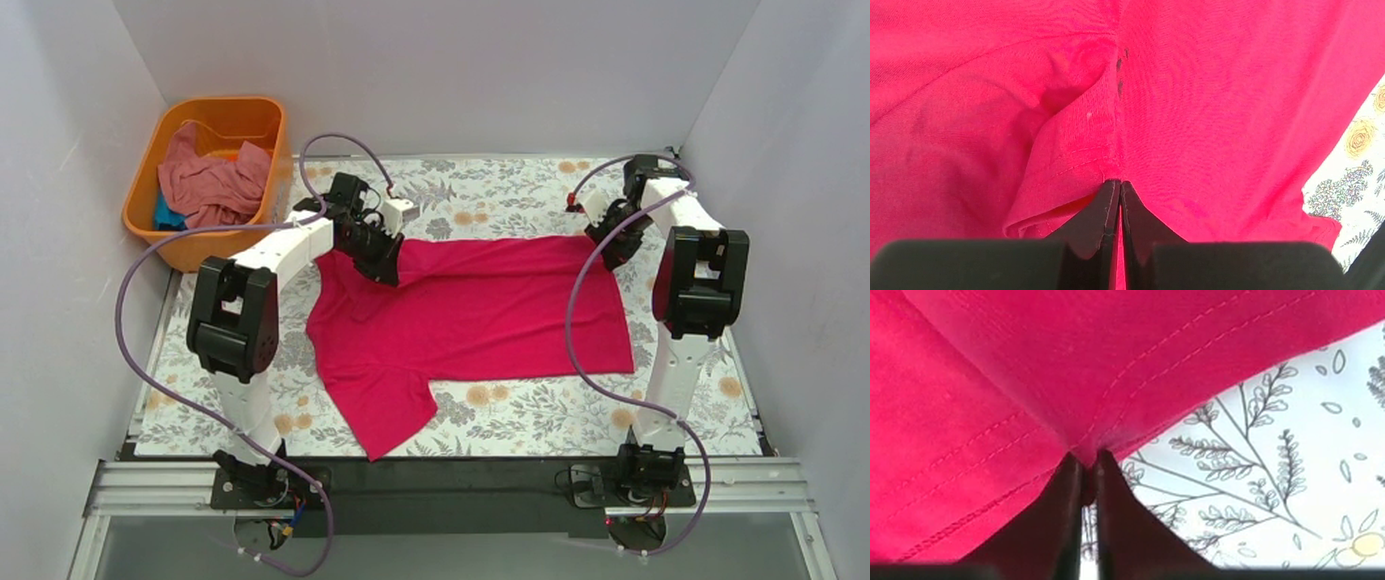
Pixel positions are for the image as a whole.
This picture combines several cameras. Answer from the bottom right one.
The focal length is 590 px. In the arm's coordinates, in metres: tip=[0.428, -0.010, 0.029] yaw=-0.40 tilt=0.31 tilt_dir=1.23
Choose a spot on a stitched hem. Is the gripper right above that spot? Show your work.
Stitched hem: pixel (1242, 314)
Where the gripper would land: (1088, 441)
Gap right in the picture ≈ 0.037 m
Gap up in the picture ≈ 0.035 m
Picture right, in the arm's axes = (cos(yaw), sin(yaw)) = (cos(-0.40), sin(-0.40)) = (0.921, -0.389)
Picture up, in the arm's axes = (-sin(yaw), cos(yaw)) = (0.389, 0.921)
Move = gap right × picture right + gap up × picture up = 0.037 × (0.921, -0.389) + 0.035 × (0.389, 0.921) = (0.048, 0.018) m
Goal = tip + move = (0.428, -0.010) + (0.048, 0.018) = (0.476, 0.008) m
Length of the move = √(0.048² + 0.018²) = 0.051 m
Lined up (within 0.02 m)? 0.051 ≥ 0.02, so no
